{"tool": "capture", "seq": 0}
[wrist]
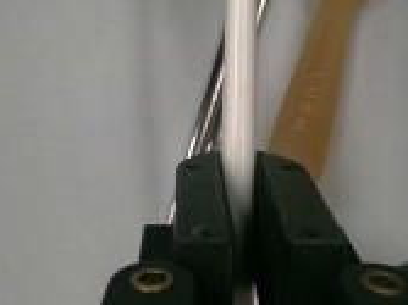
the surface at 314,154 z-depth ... 15.1cm
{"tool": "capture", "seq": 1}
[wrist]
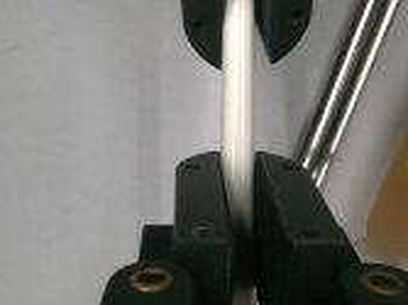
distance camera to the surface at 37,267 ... 15.3cm
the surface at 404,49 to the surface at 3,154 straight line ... 12.6cm
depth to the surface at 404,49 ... 16.5cm
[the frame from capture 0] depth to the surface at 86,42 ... 18.0cm
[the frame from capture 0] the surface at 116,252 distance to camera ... 16.1cm
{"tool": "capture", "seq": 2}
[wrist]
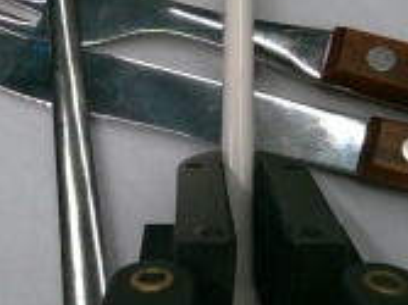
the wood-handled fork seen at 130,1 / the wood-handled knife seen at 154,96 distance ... 2.5cm
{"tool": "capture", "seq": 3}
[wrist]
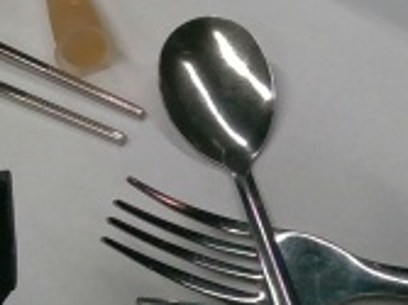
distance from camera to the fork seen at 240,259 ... 14.3cm
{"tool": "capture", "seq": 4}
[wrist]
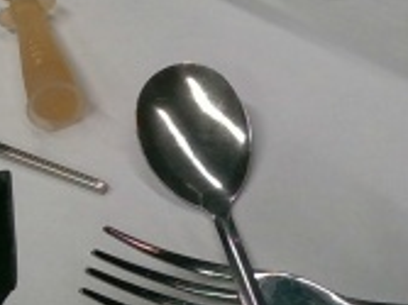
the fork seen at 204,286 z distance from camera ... 14.5cm
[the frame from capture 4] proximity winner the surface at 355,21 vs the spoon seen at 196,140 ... the spoon seen at 196,140
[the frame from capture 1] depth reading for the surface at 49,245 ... 15.4cm
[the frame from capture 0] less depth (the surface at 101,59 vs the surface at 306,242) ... the surface at 306,242
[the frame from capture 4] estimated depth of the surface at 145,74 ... 20.7cm
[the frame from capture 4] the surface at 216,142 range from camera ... 16.7cm
